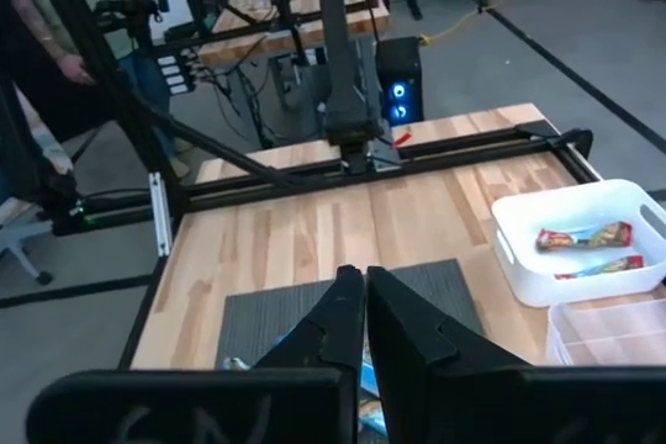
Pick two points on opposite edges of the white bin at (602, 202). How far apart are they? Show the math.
Physical span ~ 15.5 cm
Opposite edges: (584, 185), (601, 297)
Apparent span = sqrt((601 - 584)**2 + (297 - 185)**2) = 113 px
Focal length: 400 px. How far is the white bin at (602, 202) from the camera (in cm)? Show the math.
Depth = focal length * physical span / apparent span = 400 * 15.5 / 113 = 54.9 cm
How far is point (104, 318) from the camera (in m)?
1.75
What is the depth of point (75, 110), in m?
3.05
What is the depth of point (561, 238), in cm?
55.1
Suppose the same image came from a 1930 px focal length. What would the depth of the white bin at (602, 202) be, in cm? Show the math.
Depth = focal length * physical span / apparent span = 1930 * 15.5 / 113 = 264.7 cm
